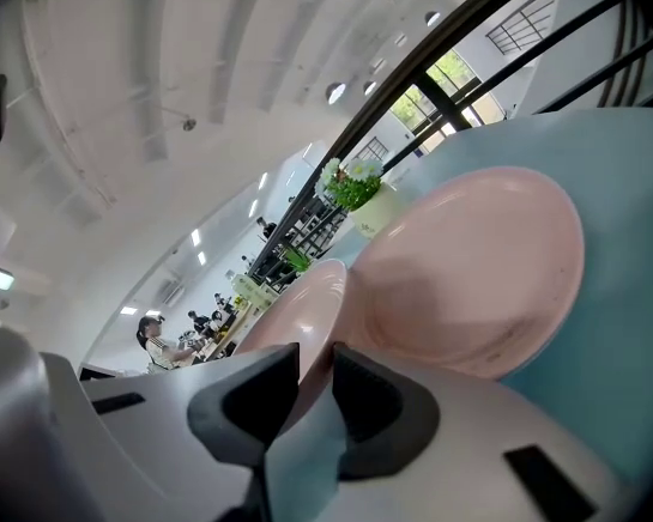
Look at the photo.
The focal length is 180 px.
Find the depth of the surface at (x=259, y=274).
The distance from the camera to the surface at (x=259, y=274) is 2.81 m.

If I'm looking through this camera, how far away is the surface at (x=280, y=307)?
Relative to the camera, the surface at (x=280, y=307) sits at a depth of 0.26 m.

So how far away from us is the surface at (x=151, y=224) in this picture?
The surface at (x=151, y=224) has a depth from the camera of 1.91 m.

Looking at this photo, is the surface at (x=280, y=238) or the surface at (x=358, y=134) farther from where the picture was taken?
Between the surface at (x=280, y=238) and the surface at (x=358, y=134), the one lying at greater depth is the surface at (x=280, y=238).

